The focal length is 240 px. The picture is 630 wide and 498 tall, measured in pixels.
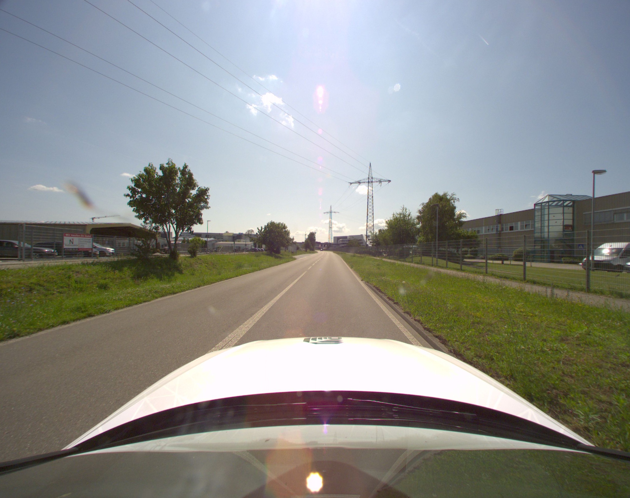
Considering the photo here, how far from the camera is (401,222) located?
117 feet

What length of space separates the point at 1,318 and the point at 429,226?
32.8 meters

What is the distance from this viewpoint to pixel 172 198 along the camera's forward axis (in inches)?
579

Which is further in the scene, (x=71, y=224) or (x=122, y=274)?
(x=71, y=224)

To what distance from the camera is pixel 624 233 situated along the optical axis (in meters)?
6.77

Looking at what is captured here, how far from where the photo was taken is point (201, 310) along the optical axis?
6016 mm

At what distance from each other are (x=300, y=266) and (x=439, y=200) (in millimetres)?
20632

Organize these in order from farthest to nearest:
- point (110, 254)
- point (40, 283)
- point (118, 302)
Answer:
point (110, 254), point (40, 283), point (118, 302)

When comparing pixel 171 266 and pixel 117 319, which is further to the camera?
pixel 171 266

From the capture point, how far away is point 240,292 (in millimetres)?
8458

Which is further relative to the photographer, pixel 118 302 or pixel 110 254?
pixel 110 254

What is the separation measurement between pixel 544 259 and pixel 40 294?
1756cm

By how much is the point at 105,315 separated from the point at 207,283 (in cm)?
486

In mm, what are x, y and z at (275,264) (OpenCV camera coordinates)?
(-4234, 1615, 22763)

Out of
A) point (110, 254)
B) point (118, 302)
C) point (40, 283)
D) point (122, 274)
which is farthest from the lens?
point (110, 254)

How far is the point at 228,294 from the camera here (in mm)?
8134

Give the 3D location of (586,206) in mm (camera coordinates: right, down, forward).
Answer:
(42442, -6383, 37450)

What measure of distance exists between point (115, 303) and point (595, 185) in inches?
1196

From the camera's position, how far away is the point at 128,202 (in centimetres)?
1471

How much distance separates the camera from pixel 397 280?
32.0ft

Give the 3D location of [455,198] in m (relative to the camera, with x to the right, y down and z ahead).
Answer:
(16.79, -5.98, 29.18)

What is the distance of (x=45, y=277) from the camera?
25.6ft

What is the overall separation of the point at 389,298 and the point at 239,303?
4.25 metres
